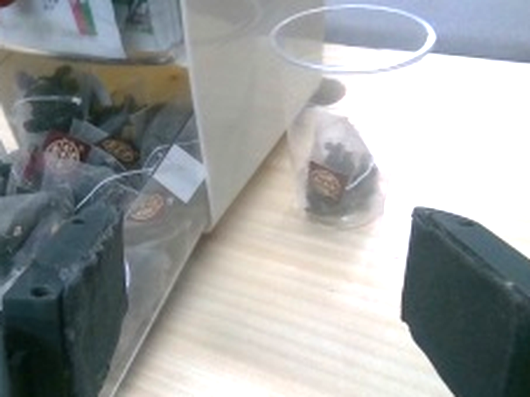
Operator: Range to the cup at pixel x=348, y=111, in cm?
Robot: 21.6 cm
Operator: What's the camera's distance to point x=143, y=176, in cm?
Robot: 21.8 cm
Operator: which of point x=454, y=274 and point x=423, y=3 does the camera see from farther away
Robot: Point x=423, y=3
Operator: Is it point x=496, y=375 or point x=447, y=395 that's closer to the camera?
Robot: Point x=496, y=375
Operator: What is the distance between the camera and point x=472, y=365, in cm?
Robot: 8.2 cm
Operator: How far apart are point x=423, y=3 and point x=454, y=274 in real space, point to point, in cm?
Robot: 223.1 cm
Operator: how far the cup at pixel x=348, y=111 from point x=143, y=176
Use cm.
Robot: 9.2 cm
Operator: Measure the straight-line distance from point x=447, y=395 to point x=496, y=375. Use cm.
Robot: 13.7 cm
